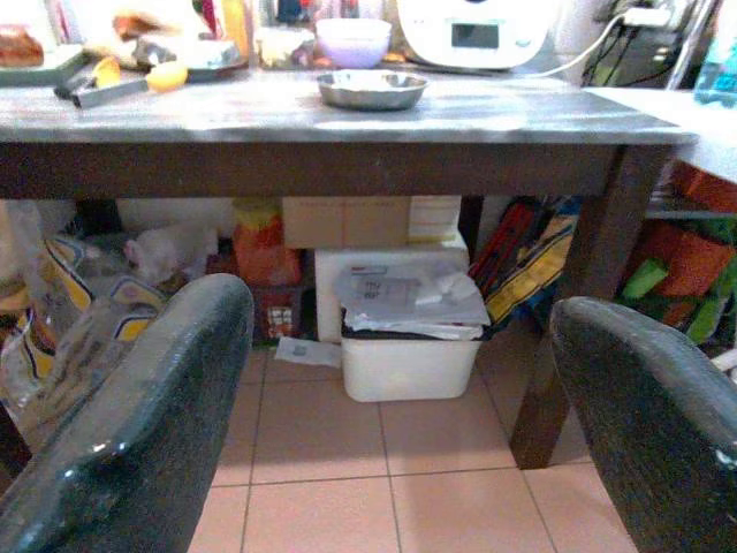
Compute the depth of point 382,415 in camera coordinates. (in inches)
42.8 inches
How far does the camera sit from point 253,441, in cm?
101.5 centimetres
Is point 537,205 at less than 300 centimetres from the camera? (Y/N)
Y
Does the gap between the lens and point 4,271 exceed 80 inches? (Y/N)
N
